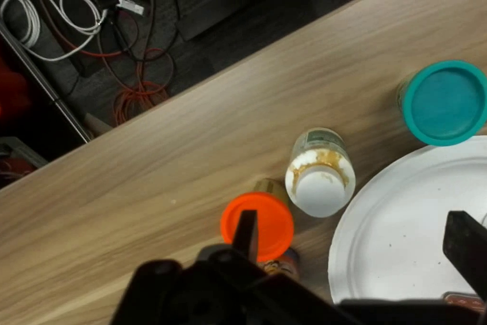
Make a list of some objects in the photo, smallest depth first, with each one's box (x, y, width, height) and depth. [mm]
1. white glue bottle: [285, 128, 71, 89]; 185 mm
2. orange lidded container: [221, 179, 73, 83]; 241 mm
3. orange cable: [102, 48, 73, 78]; 1361 mm

